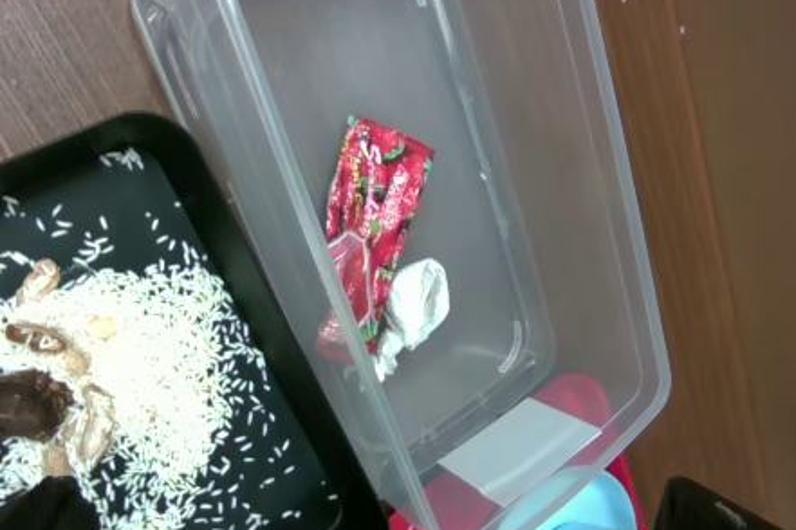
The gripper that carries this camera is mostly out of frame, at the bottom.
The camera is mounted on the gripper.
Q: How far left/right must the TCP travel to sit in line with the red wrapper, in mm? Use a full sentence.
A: To line the gripper up with the red wrapper, it needs to move 5 millimeters right.
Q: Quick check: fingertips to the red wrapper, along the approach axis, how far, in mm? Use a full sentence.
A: In the gripper's forward direction, the gap from the tips to the red wrapper measures 265 millimeters.
